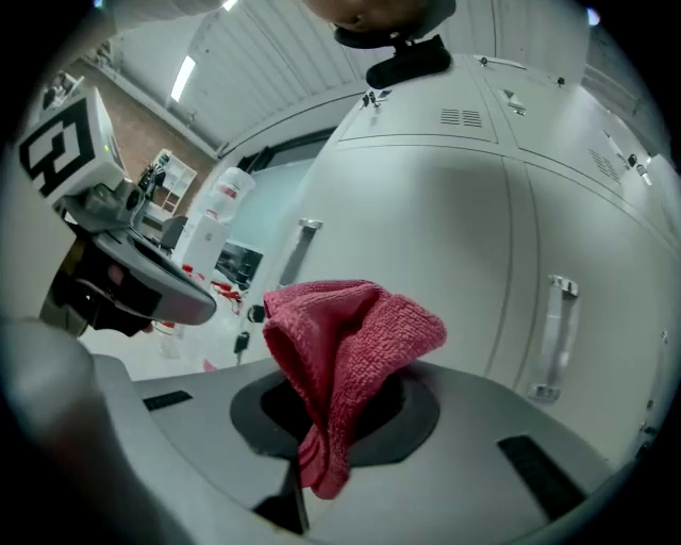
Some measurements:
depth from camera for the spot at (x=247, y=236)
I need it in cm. 171.2 cm
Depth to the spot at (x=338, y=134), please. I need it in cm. 24.0 cm
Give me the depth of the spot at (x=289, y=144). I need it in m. 1.955 m
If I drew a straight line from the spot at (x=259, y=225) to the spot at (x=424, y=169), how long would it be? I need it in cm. 183.2 cm
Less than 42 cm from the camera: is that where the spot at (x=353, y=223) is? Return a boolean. True
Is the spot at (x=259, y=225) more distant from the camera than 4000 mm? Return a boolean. False
